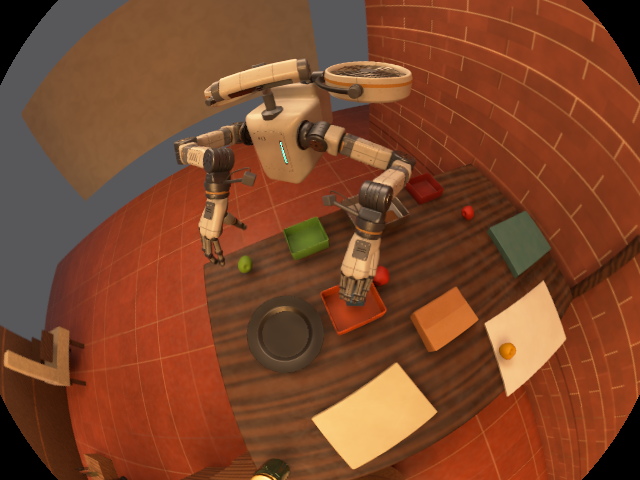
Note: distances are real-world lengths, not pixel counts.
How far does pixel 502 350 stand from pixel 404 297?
40.9cm

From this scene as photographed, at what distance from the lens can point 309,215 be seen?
190.5 cm

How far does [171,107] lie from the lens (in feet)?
11.073

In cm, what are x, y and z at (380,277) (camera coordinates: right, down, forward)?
(19.1, 11.8, 65.0)

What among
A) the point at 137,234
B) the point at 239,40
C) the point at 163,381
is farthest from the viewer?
the point at 239,40

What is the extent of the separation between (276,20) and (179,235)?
4.676 m

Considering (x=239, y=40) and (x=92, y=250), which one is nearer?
(x=92, y=250)

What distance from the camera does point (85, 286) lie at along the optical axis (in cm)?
183.2

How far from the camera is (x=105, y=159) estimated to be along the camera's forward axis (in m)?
3.238

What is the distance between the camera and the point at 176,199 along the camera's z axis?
2384 millimetres

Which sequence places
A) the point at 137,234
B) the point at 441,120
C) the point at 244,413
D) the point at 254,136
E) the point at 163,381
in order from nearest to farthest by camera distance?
the point at 244,413, the point at 254,136, the point at 441,120, the point at 163,381, the point at 137,234

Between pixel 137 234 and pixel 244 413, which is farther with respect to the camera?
pixel 137 234

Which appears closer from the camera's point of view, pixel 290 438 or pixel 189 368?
pixel 290 438

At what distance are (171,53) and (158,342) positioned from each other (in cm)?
512.6

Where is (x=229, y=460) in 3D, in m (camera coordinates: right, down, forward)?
(-0.645, 1.573, 0.839)

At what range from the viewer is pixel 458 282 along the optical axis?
0.645 m

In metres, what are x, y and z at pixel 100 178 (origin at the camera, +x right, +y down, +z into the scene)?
(-6.011, -1.684, 3.466)

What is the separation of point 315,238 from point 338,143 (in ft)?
1.200

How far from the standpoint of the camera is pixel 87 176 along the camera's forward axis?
315.3cm

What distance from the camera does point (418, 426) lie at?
399 millimetres

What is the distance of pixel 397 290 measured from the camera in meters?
0.670

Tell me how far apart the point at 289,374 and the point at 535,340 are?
0.911 metres

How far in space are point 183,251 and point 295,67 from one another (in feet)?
6.687
